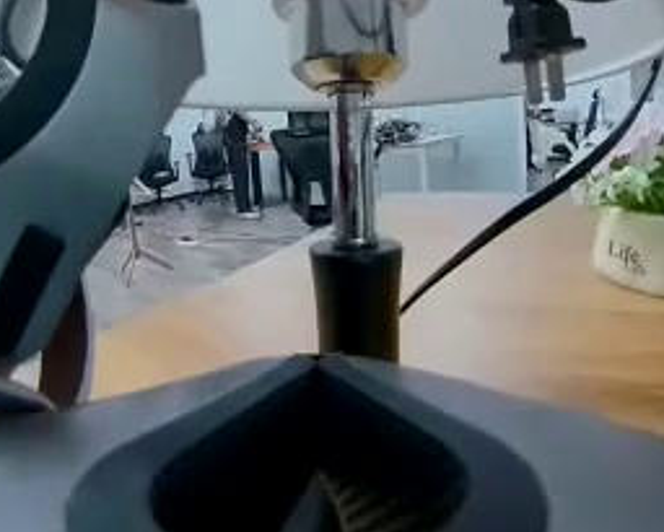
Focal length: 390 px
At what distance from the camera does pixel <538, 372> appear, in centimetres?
About 27.0 centimetres.
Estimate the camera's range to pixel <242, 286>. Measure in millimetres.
About 471 millimetres.
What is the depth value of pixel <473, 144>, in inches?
About 138.7 inches.
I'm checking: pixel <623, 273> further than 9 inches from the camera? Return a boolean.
True
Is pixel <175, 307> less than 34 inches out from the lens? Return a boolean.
True
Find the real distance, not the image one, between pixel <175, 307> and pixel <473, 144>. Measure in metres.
About 3.657 metres.
